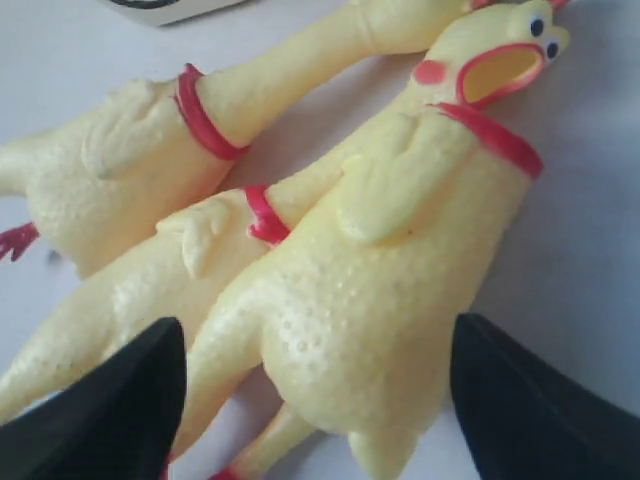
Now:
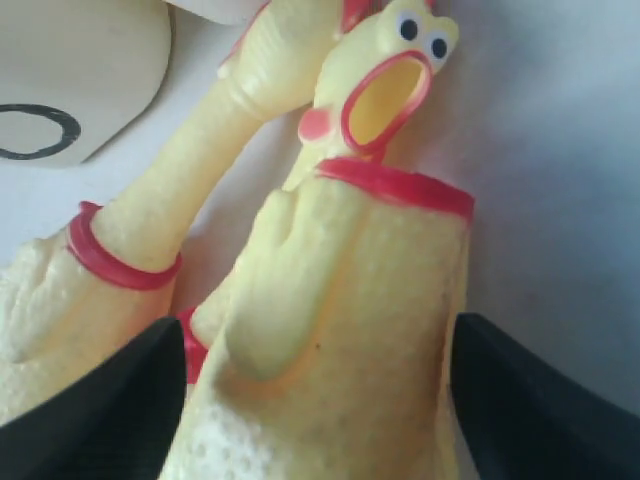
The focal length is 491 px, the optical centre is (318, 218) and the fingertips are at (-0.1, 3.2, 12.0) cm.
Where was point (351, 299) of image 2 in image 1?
[445, 208]
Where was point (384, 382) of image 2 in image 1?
[451, 271]
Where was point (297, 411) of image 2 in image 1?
[385, 269]
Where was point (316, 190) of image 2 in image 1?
[439, 123]
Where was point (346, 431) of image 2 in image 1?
[416, 292]
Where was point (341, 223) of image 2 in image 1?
[454, 153]
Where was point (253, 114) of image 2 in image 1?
[368, 45]
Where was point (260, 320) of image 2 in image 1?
[373, 201]
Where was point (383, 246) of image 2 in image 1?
[478, 181]
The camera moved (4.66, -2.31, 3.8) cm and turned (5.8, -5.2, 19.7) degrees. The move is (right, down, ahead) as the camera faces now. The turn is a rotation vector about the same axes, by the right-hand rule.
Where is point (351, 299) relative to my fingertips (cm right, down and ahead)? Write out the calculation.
Same point in image 1: (445, 208)
Lens distortion: small
Without the rotation = (445, 208) rotated by (-5.8, 5.2, -19.7) degrees = (490, 206)
Parallax in x = 490 - 351 = 139 px
Pixels from centre = 490 - 318 = 172 px
Depth = (focal length · move right - pixels from centre · move ahead) / parallax = (491 · 4.66 - 172 · 3.8) / 139 = (2288.06 - 653.6) / 139 = 1634.46 / 139 = 11.8 cm
Right of the camera = (x - centre x) · depth / focal length = (351 - 318) · 11.8 / 491 = 0.8 cm
Down from the camera = (y - centre y) · depth / focal length = (299 - 218) · 11.8 / 491 = 1.9 cm
Offset = (right, down, depth) - fingertips = (0.8, 1.9, 11.8) - (-0.1, 3.2, 12.0) = (0.9, -1.3, -0.2) cm
Would closing now pinch that exact spot? maybe
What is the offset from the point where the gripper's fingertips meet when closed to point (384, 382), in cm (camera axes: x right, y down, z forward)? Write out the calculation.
Same point in image 1: (451, 271)
Lens distortion: small
Without the rotation = (451, 271) rotated by (-5.8, 5.2, -19.7) degrees = (521, 265)
Parallax in x = 521 - 384 = 137 px
Pixels from centre = 521 - 318 = 203 px
Depth = (focal length · move right - pixels from centre · move ahead) / parallax = (491 · 4.66 - 203 · 3.8) / 137 = (2288.06 - 771.4) / 137 = 1516.66 / 137 = 11.1 cm
Right of the camera = (x - centre x) · depth / focal length = (384 - 318) · 11.1 / 491 = 1.5 cm
Down from the camera = (y - centre y) · depth / focal length = (382 - 218) · 11.1 / 491 = 3.7 cm
Offset = (right, down, depth) - fingertips = (1.5, 3.7, 11.1) - (-0.1, 3.2, 12.0) = (1.6, 0.5, -0.9) cm
Would closing now pinch that exact spot? yes
